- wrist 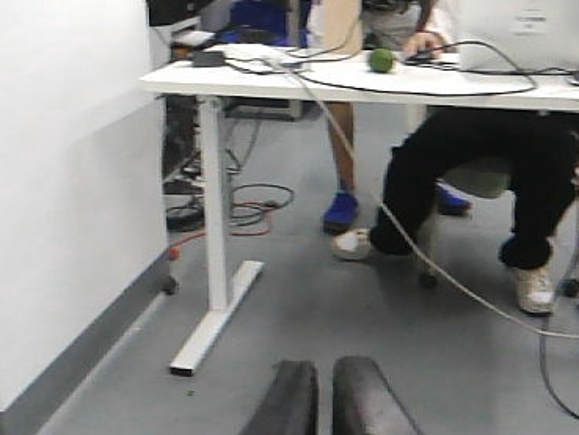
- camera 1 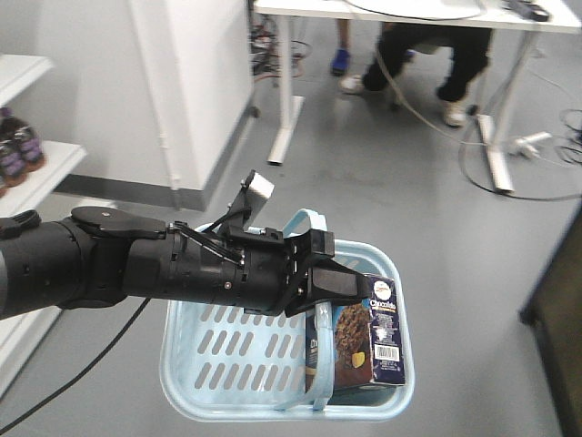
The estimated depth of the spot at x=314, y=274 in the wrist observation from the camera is 8.5 ft.
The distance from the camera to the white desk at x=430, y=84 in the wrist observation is 5.8 ft.
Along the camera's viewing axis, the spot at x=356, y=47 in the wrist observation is 7.2 ft out.
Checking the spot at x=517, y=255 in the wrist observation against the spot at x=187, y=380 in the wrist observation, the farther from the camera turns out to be the spot at x=517, y=255 in the wrist observation.
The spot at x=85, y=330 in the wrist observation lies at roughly 6.4 ft from the camera.
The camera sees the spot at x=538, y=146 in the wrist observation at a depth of 6.7 ft.
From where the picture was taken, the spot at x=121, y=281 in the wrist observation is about 7.0 ft away.
